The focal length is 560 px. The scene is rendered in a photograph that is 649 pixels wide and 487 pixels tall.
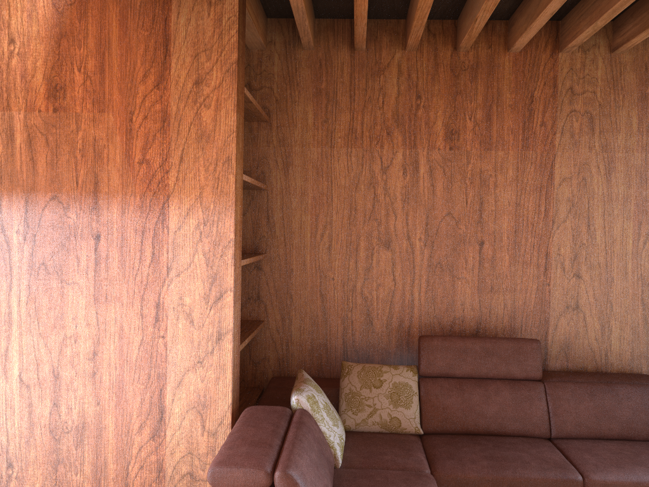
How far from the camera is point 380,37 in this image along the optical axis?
3095 millimetres

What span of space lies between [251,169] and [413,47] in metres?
1.10

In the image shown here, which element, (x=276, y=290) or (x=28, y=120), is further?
(x=276, y=290)

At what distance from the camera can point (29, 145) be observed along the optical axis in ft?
7.66

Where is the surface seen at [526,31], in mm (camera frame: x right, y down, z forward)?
(944, -1052, 2746)

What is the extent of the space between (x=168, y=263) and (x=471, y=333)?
5.60ft

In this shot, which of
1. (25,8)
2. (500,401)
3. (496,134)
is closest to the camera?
(25,8)

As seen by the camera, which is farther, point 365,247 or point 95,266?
point 365,247

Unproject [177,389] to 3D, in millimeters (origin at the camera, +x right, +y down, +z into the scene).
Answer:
(-653, 596, 2343)

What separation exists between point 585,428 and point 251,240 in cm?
197

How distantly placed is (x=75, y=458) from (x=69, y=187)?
44.9 inches

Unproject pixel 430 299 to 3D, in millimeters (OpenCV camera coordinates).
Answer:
(540, 294, 3129)

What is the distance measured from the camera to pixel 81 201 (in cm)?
233

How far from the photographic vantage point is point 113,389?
2354 millimetres

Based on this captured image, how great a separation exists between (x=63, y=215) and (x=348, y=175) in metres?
1.47

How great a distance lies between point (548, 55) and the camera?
10.1 ft

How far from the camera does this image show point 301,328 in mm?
3163

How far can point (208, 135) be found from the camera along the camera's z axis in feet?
7.56

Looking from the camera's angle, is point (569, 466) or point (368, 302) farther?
point (368, 302)

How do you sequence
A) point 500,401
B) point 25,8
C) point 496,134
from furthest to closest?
point 496,134, point 500,401, point 25,8

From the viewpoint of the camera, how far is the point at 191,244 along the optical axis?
2322 mm

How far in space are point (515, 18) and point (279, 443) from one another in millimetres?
2396

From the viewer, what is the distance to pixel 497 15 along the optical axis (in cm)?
300
